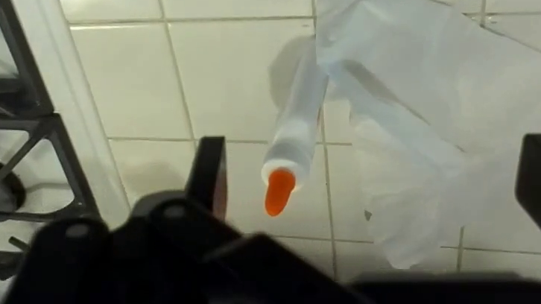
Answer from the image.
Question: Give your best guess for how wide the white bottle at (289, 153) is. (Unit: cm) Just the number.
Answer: 2.5

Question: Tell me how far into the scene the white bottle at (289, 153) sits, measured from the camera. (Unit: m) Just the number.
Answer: 0.302

